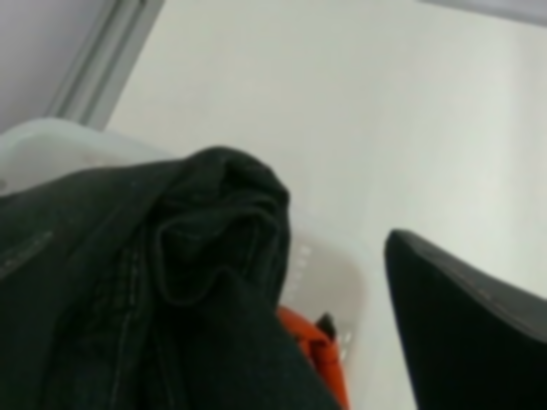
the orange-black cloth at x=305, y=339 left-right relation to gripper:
right
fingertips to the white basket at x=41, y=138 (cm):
25
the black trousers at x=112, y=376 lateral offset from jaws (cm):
left 4
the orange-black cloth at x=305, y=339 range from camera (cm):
25
